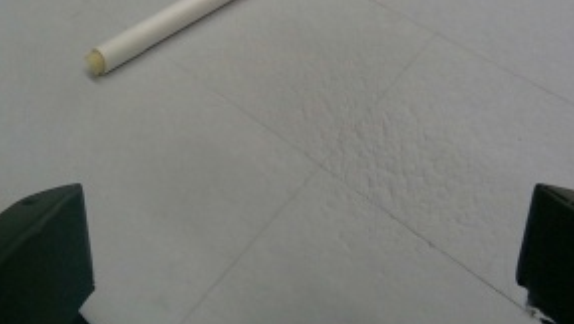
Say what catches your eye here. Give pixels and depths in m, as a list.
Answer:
- white stick (204, 1): 0.225 m

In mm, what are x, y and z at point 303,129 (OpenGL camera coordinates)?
(7, 15, -200)

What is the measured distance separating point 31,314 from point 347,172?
0.465ft

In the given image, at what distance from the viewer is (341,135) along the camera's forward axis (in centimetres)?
19.8

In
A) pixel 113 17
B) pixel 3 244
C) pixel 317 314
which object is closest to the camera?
pixel 3 244

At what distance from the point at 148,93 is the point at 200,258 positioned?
8.8 centimetres

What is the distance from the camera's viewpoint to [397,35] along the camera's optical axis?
22.1 centimetres

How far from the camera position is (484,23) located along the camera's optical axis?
0.732ft

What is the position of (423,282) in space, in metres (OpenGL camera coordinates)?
(0.052, -0.046, -0.169)

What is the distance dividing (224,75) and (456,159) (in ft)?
0.37

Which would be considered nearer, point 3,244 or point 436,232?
point 3,244

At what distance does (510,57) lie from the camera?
0.21 m

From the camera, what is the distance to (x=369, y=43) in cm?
22.0

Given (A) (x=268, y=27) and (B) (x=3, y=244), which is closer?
(B) (x=3, y=244)

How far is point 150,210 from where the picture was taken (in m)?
0.18

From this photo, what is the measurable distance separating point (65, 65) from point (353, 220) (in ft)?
0.54

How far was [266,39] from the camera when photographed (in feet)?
0.73

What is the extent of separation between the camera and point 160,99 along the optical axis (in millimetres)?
210
